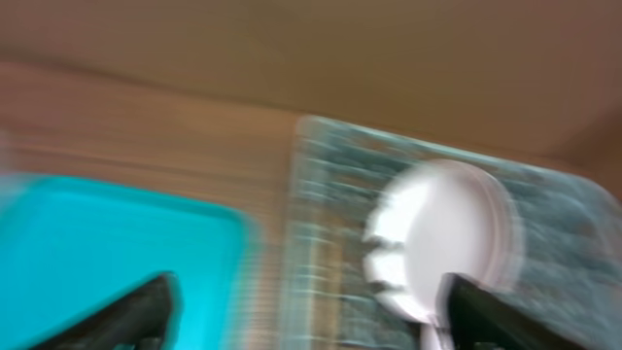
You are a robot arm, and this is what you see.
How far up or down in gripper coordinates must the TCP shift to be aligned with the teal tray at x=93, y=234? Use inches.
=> 5.8 inches down
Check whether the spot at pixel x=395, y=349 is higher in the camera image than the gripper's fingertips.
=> no
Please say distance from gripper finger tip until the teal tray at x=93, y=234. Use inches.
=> approx 14.7 inches
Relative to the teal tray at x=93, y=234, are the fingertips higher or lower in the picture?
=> lower
